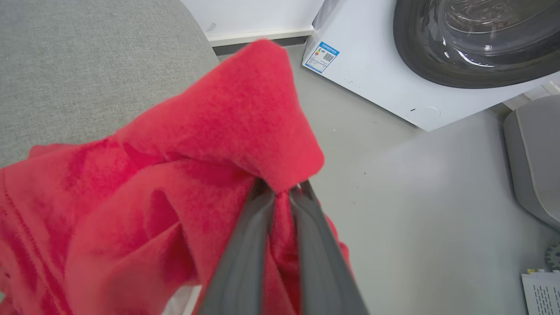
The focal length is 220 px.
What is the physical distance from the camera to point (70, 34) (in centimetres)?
18.0

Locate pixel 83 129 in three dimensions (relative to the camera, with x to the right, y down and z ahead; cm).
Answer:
(-15.0, -2.0, 15.8)

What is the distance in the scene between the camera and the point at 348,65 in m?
0.60

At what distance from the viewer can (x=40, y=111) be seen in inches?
5.93

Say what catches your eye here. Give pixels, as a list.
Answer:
- white front-loading washing machine (372, 74)

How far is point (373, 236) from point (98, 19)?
0.65 metres

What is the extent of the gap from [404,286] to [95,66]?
2.349 ft

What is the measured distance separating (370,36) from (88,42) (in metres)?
0.56

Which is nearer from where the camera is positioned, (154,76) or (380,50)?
(154,76)

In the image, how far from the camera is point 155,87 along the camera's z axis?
0.639ft

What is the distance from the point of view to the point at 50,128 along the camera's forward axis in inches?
5.90

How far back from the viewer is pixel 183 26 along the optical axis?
9.47 inches

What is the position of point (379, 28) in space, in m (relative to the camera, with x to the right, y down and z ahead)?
(0.241, -0.305, 0.503)

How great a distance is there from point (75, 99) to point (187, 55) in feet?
0.36

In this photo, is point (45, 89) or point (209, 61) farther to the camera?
point (209, 61)

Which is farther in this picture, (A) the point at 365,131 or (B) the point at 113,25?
(A) the point at 365,131

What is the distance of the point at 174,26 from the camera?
0.23 metres

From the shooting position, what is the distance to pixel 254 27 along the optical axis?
637 millimetres
